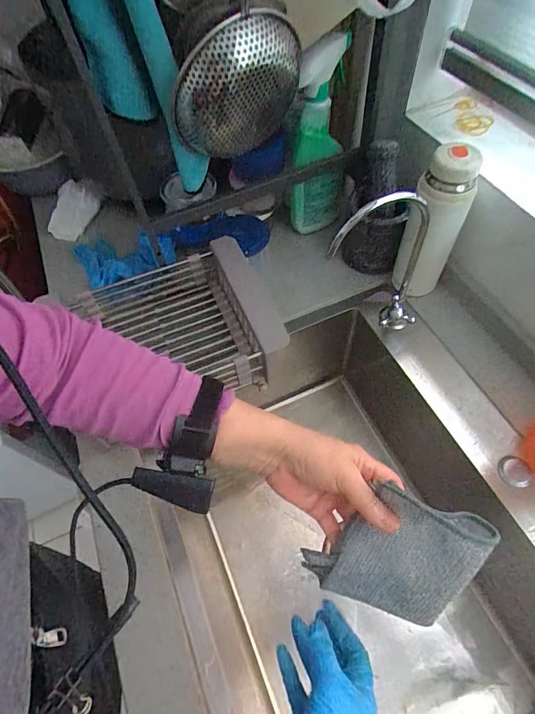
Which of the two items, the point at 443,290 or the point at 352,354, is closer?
the point at 443,290

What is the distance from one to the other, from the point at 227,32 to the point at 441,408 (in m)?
0.47

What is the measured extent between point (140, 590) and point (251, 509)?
27.2 cm

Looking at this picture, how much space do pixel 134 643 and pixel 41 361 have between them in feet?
1.03

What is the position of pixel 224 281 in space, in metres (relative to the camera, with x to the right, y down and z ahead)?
(-0.067, -0.119, 0.617)

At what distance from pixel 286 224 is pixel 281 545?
544 millimetres

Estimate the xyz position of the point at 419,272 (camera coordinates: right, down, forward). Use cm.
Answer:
(22.8, -12.7, 58.8)

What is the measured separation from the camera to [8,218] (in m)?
0.83

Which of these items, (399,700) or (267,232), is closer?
(399,700)

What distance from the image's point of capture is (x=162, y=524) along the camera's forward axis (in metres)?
0.46

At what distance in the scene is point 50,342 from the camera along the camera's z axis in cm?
29.1

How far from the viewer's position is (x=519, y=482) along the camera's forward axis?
460 mm

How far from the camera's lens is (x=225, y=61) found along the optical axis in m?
0.35

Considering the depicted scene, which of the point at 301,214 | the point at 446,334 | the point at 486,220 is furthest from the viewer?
the point at 301,214

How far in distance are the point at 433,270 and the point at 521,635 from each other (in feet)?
1.70

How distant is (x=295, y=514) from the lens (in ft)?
2.15

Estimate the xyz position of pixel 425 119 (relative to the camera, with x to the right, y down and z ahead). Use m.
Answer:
(0.243, -0.365, 0.604)

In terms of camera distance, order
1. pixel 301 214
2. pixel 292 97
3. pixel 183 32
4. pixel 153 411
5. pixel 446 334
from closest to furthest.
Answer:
1. pixel 153 411
2. pixel 183 32
3. pixel 292 97
4. pixel 446 334
5. pixel 301 214

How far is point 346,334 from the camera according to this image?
65.3cm

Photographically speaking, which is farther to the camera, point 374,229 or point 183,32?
point 374,229

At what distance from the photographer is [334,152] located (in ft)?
1.98

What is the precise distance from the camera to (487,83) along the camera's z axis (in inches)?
21.46

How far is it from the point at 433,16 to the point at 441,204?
0.24 metres
